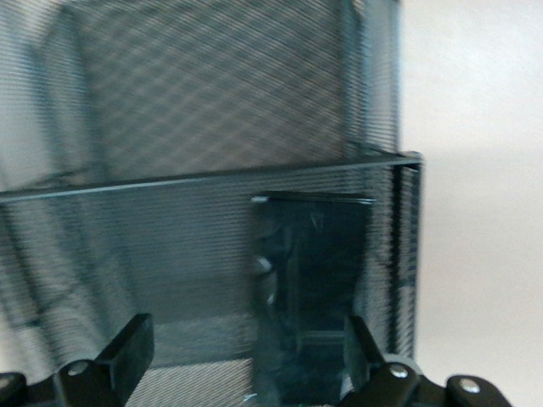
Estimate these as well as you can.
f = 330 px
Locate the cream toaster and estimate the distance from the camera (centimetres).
I can't find the cream toaster in this picture.

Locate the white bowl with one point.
I don't see the white bowl anywhere in the frame.

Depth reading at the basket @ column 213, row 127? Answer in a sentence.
The depth of the basket @ column 213, row 127 is 31.3 cm.

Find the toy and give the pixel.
This photo doesn't show any toy.

